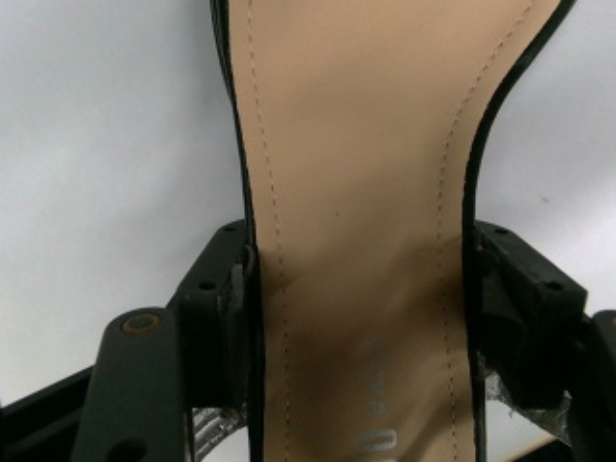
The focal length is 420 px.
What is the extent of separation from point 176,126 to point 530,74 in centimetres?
9.6

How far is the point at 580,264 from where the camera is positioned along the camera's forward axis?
12.9 cm

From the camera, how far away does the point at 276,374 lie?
3.44 inches

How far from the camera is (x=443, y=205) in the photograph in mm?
86

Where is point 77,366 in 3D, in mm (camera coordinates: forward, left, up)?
(139, 75, -44)

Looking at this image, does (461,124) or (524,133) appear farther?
(524,133)

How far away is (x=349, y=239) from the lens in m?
0.086

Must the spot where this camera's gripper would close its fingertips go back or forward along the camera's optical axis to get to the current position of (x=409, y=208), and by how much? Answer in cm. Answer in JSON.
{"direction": "back", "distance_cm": 2.8}

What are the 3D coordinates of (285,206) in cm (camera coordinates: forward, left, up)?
(8.5, 0.4, 0.5)

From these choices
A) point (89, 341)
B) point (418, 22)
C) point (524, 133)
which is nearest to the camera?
point (418, 22)

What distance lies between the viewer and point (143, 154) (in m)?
0.116

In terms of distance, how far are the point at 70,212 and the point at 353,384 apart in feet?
0.301

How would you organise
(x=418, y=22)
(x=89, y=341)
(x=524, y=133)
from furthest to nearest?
(x=89, y=341) → (x=524, y=133) → (x=418, y=22)

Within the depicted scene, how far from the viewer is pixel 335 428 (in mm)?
87

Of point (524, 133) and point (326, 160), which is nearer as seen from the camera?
point (326, 160)

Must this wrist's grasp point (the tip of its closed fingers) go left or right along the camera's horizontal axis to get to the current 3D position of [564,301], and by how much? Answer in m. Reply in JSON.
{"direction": "right", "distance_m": 0.028}

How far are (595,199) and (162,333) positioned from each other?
0.411ft

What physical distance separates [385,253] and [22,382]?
0.131m

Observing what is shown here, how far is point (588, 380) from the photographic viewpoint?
0.211 ft

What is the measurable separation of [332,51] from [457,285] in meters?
0.055

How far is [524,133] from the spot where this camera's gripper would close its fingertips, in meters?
0.058

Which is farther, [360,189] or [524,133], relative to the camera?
[524,133]

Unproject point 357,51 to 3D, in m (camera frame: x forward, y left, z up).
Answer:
(0.081, -0.010, 0.035)

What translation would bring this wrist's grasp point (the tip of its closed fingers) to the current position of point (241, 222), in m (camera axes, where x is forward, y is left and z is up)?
(0.005, 0.033, 0.010)

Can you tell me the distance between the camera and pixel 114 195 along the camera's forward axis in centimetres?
12.0

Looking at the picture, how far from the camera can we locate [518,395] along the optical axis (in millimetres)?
73
